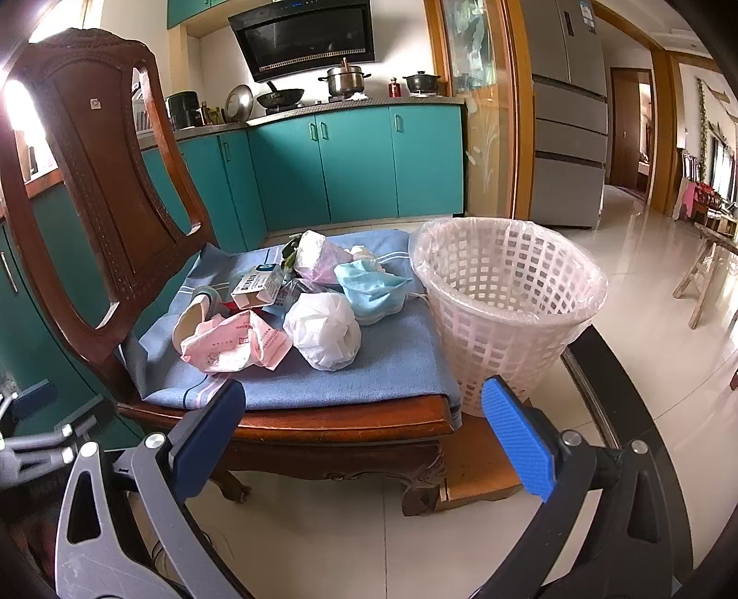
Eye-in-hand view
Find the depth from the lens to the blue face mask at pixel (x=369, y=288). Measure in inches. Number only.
12.5

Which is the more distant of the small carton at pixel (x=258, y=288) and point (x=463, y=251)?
point (x=463, y=251)

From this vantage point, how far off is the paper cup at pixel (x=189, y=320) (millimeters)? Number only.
308

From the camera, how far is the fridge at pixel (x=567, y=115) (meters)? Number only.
1.098

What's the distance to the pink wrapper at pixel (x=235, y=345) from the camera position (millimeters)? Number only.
290

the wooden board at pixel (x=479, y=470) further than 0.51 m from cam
no

